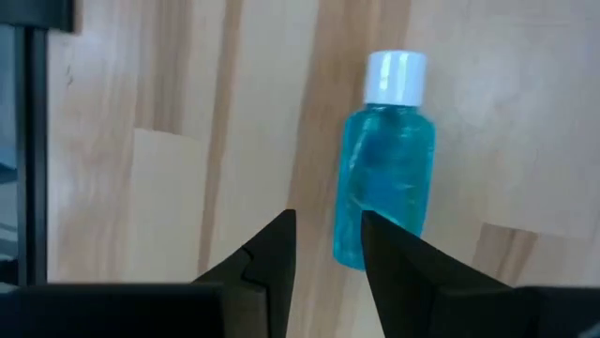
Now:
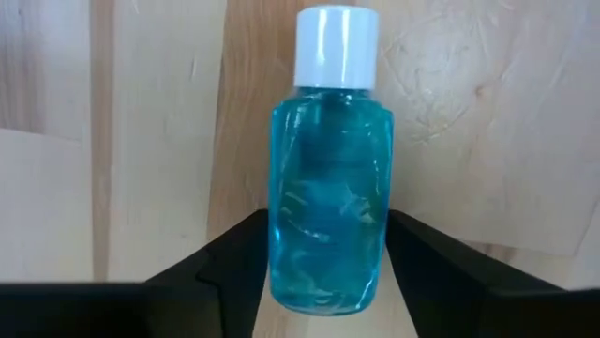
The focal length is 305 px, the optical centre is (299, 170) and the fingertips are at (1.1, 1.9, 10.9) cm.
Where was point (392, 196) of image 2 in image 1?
[432, 186]
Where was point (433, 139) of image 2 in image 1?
[466, 141]
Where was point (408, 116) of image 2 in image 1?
[446, 125]
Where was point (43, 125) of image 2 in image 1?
[180, 129]
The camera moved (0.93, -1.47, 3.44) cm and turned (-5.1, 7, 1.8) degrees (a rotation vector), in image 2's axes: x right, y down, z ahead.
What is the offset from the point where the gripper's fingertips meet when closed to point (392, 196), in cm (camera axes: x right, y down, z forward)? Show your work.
In image 1: (432, 186)
Lens distortion: small
With the camera's turn undone = (432, 186) rotated by (5.1, -7, -1.8) degrees = (390, 155)
Shift in y = 155 - 196 = -41 px
Pixels from centre = 155 - 170 = -15 px
Depth = (focal length * move down - pixels from centre * move ahead) / shift = (305 * (-1.47) - (-15) * 3.44) / (-41) = (-448.35 - (-51.6)) / (-41) = -396.75 / (-41) = 9.7 cm
Right of the camera = (x - centre x) * depth / focal length = (392 - 299) * 9.7 / 305 = 3.0 cm
Down from the camera = (y - centre y) * depth / focal length = (196 - 170) * 9.7 / 305 = 0.8 cm
From the fingertips = (right, down, depth) - fingertips = (3.0, 0.8, 9.7) - (1.1, 1.9, 10.9) = (1.9, -1.1, -1.2) cm
Between the fingers? maybe
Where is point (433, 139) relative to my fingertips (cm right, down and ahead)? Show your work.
In image 1: (466, 141)
Lens distortion: small
With the camera's turn undone = (466, 141) rotated by (5.1, -7, -1.8) degrees = (421, 111)
Shift in y = 111 - 139 = -28 px
Pixels from centre = 111 - 170 = -59 px
Depth = (focal length * move down - pixels from centre * move ahead) / shift = (305 * (-1.47) - (-59) * 3.44) / (-28) = (-448.35 - (-202.96)) / (-28) = -245.39 / (-28) = 8.8 cm
Right of the camera = (x - centre x) * depth / focal length = (433 - 299) * 8.8 / 305 = 3.9 cm
Down from the camera = (y - centre y) * depth / focal length = (139 - 170) * 8.8 / 305 = -0.9 cm
From the fingertips = (right, down, depth) - fingertips = (3.9, -0.9, 8.8) - (1.1, 1.9, 10.9) = (2.8, -2.8, -2.1) cm
Between the fingers? no
